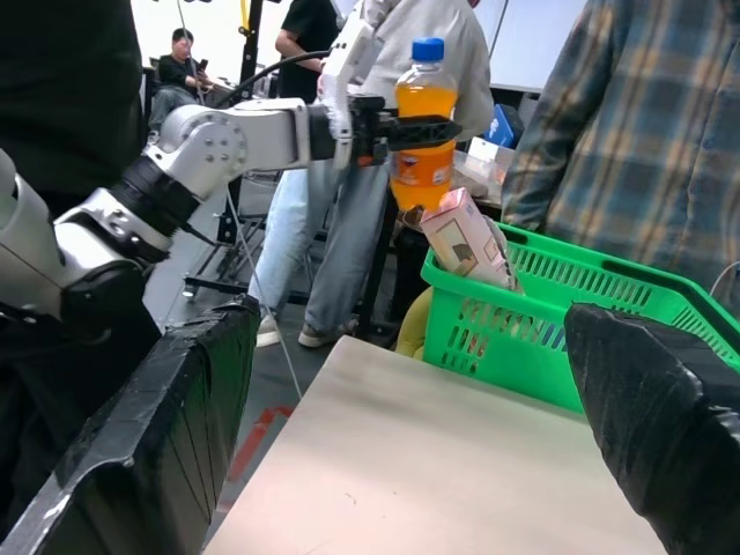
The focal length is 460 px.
Depth order question: does point (633,32) come after the orange drink bottle at (422,168) going away from the camera? Reply YES or NO. -> YES
Depth order question: does the pink-and-white carton at (470,236) come after point (133,256) going away from the camera? Reply YES or NO. -> YES
Depth order question: does point (546,147) come after point (480,436) going away from the camera? Reply YES or NO. -> YES
Depth order question: does point (445,139) come after point (663,328) going away from the camera? Reply YES or NO. -> YES
So how far away from us is point (97,282) in this picture in millimeters? -> 311 millimeters
